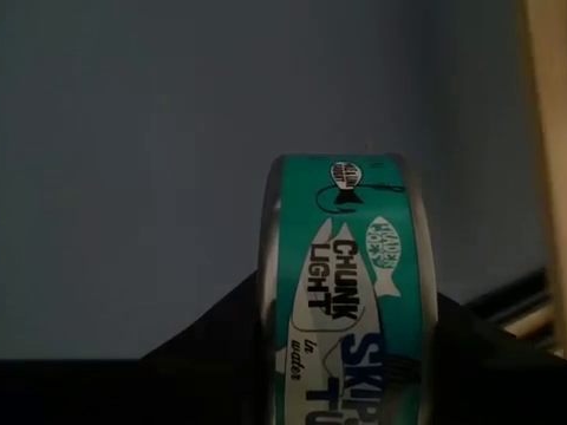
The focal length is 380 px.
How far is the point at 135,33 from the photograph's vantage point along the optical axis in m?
0.27

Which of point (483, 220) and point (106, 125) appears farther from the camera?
point (483, 220)

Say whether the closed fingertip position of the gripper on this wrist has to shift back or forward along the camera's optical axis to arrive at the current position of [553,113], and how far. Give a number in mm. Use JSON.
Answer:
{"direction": "forward", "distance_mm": 93}

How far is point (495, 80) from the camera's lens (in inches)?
14.55

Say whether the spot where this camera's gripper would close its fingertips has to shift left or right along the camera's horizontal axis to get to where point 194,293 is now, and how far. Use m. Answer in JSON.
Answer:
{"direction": "left", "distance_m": 0.081}

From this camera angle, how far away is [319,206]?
0.08 meters

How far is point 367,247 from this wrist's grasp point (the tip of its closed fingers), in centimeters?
3.6

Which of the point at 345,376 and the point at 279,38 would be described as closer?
the point at 345,376

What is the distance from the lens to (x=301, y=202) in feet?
0.27

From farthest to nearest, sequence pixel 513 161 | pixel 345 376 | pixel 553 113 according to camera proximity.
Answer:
pixel 513 161, pixel 553 113, pixel 345 376

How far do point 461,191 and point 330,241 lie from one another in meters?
0.33

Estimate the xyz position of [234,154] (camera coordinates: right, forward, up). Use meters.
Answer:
(-0.038, 0.297, 0.045)

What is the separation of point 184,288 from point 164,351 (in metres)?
0.24

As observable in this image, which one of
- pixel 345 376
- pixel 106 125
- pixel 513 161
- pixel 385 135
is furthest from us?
pixel 513 161

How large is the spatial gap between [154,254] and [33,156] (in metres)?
0.10

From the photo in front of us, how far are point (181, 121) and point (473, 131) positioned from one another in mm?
272

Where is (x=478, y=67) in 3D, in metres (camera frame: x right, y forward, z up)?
(0.188, 0.362, 0.139)

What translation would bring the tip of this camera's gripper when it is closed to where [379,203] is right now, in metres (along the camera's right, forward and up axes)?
(0.007, -0.028, 0.021)

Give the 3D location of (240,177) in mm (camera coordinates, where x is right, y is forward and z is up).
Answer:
(-33, 299, 27)

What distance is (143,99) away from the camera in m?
0.27

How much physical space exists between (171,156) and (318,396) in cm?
24.2

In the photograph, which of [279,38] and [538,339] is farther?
[538,339]

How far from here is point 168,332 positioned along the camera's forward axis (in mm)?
289

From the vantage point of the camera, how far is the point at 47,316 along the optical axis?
264 millimetres

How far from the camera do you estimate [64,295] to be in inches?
10.48

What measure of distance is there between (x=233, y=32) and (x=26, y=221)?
198 millimetres

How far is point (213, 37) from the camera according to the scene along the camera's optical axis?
0.29m
